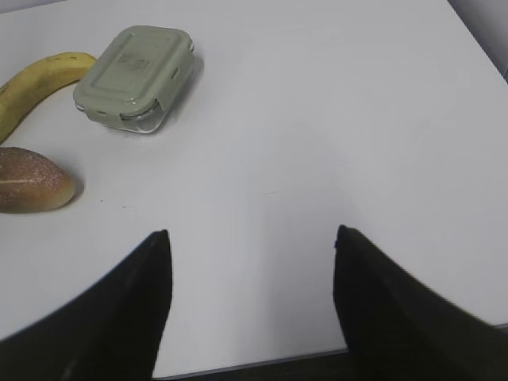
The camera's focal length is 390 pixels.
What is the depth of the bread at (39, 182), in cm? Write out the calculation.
Physical size ≈ 5.8 cm
Edge pixels: (39, 154), (39, 212)
Apparent size = 212 - 154 = 58 px
Distance = focal length × physical size / apparent size = 390 × 5.8 / 58 = 39.0 cm
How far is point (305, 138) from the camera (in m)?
0.427
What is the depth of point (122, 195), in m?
0.415
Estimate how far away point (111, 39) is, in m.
0.576
